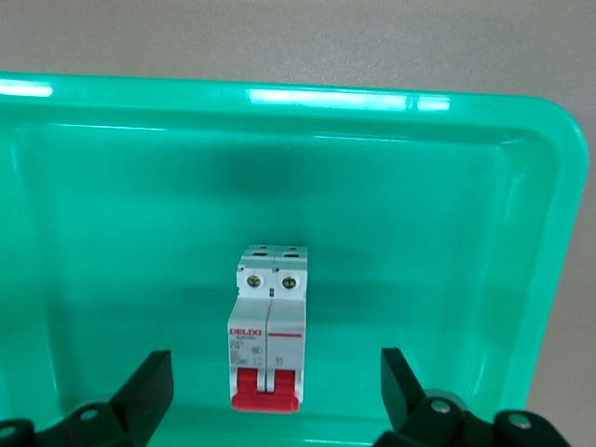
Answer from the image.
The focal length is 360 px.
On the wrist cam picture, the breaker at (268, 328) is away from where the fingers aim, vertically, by 12mm up.
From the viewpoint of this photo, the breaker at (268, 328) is 164mm away.
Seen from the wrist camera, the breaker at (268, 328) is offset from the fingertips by 4mm left.
